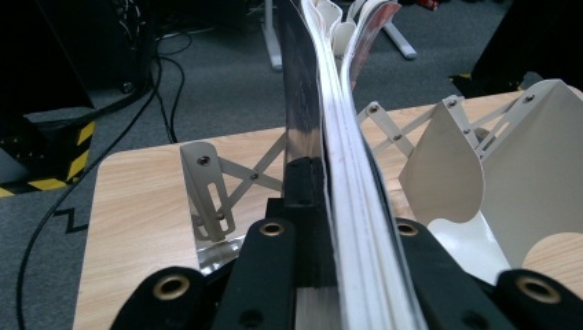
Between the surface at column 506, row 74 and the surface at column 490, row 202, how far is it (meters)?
approximately 1.329m

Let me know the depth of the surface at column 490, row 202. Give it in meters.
approximately 0.359m

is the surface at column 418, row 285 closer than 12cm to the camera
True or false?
true

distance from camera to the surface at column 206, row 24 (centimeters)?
approximately 174.9cm

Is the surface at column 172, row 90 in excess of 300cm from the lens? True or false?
false

